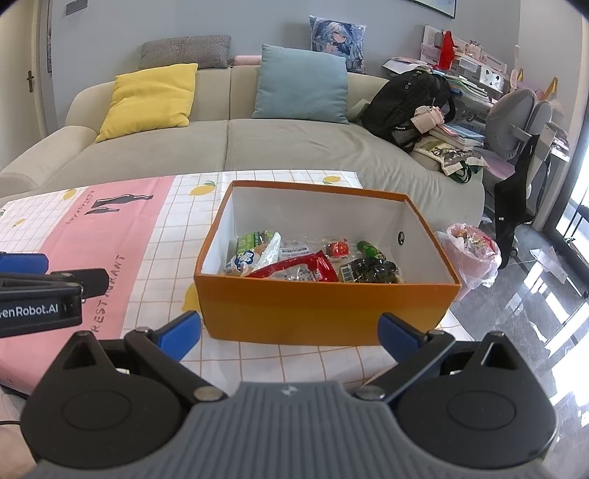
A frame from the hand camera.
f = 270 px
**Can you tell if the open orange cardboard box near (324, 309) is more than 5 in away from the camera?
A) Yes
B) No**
A

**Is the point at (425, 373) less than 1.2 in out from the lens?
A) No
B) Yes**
A

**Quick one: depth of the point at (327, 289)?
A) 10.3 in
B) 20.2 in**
A

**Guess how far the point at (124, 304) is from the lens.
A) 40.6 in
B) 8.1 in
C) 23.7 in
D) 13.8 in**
D

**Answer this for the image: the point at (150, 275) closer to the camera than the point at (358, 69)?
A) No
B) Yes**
B

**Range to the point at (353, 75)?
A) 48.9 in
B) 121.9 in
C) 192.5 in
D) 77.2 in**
A

